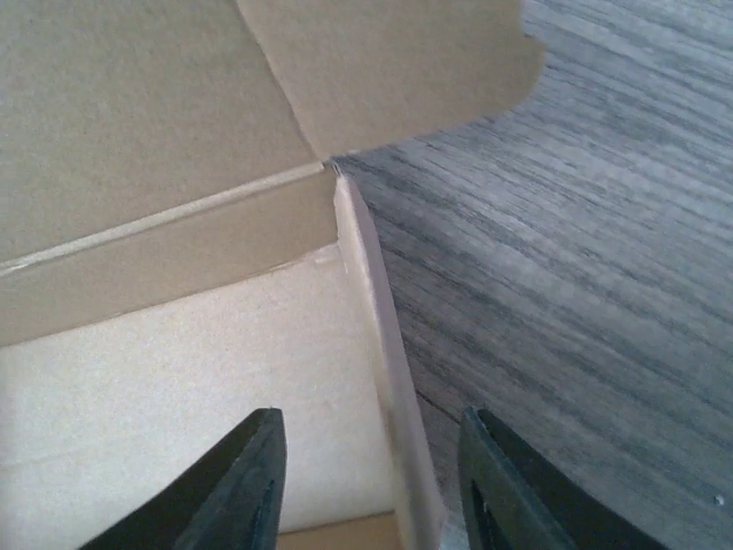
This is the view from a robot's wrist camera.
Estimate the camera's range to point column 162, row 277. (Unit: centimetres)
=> 15.0cm
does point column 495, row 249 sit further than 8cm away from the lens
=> Yes
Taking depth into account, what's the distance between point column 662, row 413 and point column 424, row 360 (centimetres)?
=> 7.3cm
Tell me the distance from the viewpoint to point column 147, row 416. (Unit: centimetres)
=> 16.1cm
